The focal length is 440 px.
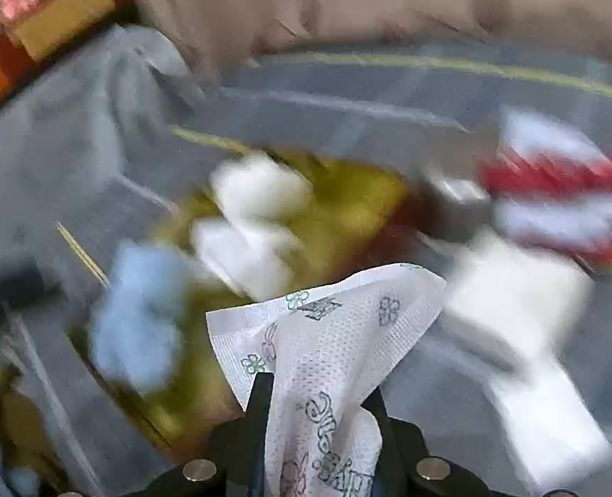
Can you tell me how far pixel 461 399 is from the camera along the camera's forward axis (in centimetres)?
22.1

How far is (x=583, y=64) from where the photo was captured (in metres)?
0.369

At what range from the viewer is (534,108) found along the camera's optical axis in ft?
1.228

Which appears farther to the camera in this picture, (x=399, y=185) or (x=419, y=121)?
(x=419, y=121)

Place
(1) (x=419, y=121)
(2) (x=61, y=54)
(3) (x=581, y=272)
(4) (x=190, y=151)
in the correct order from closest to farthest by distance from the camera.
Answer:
(3) (x=581, y=272) → (1) (x=419, y=121) → (4) (x=190, y=151) → (2) (x=61, y=54)

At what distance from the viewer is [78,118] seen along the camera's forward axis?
0.878m

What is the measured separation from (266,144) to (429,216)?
0.824 ft

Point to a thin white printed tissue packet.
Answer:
(329, 354)

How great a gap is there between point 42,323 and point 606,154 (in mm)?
582

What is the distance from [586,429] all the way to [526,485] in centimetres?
4.2

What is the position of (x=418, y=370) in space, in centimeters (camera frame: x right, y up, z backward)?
(6.6, -7.2, -24.3)

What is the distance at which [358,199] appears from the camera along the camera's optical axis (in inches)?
13.62

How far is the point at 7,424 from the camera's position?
0.558m

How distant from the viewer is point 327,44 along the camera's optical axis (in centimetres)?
64.4

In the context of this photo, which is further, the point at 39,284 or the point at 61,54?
the point at 61,54

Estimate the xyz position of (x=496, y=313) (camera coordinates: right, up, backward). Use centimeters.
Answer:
(10.3, -3.4, -21.8)

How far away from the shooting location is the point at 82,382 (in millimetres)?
330

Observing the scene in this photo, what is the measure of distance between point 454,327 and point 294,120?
350 mm
